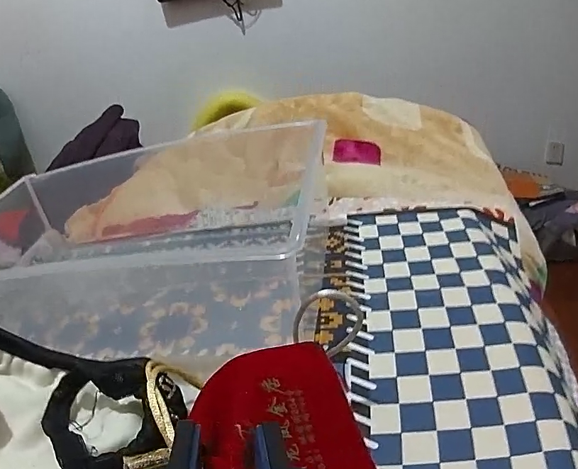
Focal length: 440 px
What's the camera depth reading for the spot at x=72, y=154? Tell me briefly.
The scene depth at the spot at x=72, y=154 is 94.7 centimetres.
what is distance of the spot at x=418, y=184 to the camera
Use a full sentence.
The distance from the camera to the spot at x=418, y=184 is 65.0 centimetres.
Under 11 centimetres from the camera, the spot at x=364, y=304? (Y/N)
N
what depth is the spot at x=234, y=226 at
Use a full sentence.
Looking through the camera, the spot at x=234, y=226 is about 32.6 centimetres away.
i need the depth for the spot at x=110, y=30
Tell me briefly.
The scene depth at the spot at x=110, y=30 is 143.9 centimetres.
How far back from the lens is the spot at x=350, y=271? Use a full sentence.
Relative to the camera, the spot at x=350, y=271 sits at a depth of 25.8 centimetres.
